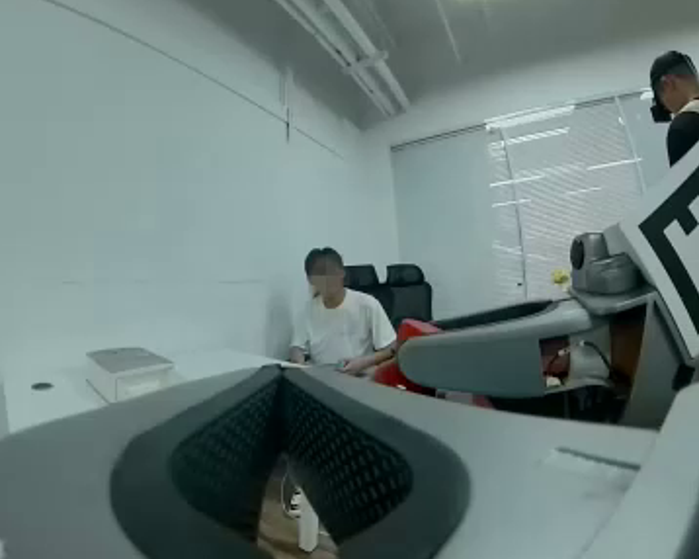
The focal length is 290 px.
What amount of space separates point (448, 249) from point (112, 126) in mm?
2629

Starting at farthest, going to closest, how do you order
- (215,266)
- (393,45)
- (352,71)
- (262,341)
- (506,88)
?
(393,45) → (506,88) → (352,71) → (262,341) → (215,266)

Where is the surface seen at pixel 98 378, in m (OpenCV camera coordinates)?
(-0.683, 0.316, 0.645)

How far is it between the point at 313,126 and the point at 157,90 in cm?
137.2

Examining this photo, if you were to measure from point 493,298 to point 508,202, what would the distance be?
82.4 cm

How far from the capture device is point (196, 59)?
111.5cm

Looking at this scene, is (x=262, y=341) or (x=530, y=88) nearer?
(x=262, y=341)

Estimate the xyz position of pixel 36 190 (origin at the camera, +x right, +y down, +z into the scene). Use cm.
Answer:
(-98.5, -24.6, 57.9)

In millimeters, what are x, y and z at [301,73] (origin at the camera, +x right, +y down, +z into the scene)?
(-330, -1680, 2025)

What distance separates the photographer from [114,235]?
849 millimetres

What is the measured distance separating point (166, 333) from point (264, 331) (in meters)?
0.597

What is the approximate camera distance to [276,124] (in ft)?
5.585

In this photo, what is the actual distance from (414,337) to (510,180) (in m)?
2.789

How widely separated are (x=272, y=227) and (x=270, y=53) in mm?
1316

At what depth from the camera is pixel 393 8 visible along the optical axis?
2.280m

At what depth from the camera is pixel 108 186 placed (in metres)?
0.810

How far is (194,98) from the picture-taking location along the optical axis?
44.46 inches

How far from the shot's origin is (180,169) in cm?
109.4

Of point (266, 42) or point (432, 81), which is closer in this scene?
point (266, 42)

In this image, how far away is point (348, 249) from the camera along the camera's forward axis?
2.528 meters

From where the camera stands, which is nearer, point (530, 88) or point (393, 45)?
point (530, 88)

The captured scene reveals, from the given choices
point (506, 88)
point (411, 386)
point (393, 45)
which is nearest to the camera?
point (411, 386)

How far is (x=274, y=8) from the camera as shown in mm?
1715
